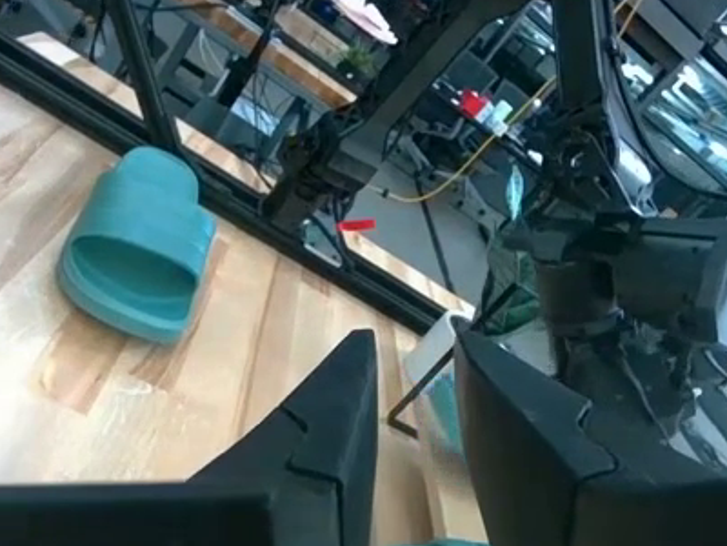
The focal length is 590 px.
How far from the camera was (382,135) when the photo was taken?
61.4 cm

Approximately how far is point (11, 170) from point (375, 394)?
1.676 ft

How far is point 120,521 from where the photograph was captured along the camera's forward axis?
36 millimetres

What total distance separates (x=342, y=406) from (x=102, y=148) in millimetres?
612

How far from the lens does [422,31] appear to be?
0.569 m

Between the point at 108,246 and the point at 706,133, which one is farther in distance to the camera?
the point at 706,133

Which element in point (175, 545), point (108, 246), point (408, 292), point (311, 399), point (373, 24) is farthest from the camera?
point (373, 24)

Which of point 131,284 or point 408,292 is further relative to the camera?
point 408,292

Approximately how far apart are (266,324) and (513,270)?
0.241m

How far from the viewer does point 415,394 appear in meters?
0.570

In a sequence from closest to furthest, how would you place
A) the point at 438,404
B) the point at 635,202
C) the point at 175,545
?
the point at 175,545
the point at 635,202
the point at 438,404

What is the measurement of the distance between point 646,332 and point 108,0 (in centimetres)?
54.1

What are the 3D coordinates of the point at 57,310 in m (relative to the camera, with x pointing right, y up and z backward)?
(-0.209, -0.025, -0.409)

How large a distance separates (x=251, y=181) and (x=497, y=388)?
683 millimetres

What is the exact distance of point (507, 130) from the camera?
427.2 cm

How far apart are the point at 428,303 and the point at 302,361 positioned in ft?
0.884

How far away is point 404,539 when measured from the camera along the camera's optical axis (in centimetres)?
44.9

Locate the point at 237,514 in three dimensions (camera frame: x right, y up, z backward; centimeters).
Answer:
(-0.8, -1.4, -3.6)

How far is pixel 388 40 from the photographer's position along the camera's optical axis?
73.07 inches

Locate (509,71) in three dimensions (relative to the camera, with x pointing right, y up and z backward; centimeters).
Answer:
(114.9, 157.6, -457.0)

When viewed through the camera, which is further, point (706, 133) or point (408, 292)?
point (706, 133)

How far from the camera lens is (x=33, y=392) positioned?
352 millimetres

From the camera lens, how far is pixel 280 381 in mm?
504
